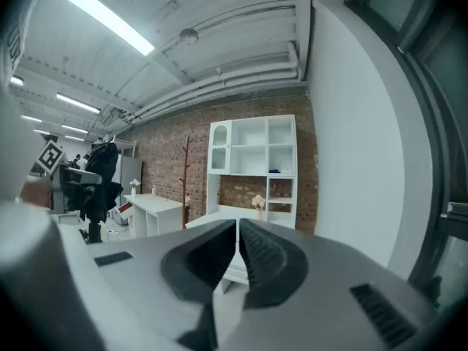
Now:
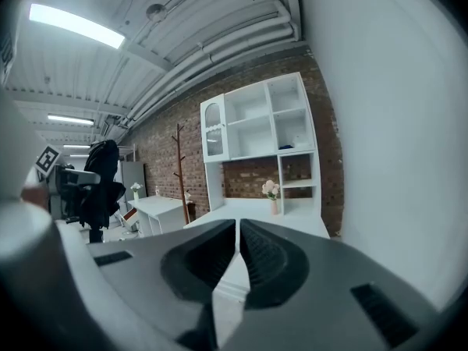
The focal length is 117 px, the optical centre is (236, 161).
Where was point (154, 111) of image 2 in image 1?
[162, 115]
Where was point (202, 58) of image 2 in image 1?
[217, 81]
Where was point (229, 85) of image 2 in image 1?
[236, 109]
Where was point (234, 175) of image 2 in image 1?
[229, 186]
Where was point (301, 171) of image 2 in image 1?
[284, 191]
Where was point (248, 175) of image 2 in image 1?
[241, 188]
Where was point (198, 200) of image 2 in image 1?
[193, 204]
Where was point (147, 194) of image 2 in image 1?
[140, 191]
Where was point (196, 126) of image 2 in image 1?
[201, 139]
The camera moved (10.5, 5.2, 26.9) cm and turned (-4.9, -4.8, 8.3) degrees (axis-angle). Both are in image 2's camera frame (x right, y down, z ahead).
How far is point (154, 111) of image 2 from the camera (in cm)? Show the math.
Match in image 1: (162, 115)
Lens distortion: too large to triangulate
Depth by eye ~ 218.3 cm
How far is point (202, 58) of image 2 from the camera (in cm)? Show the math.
Match in image 1: (217, 81)
Lens distortion: too large to triangulate
Depth by eye ~ 118.5 cm
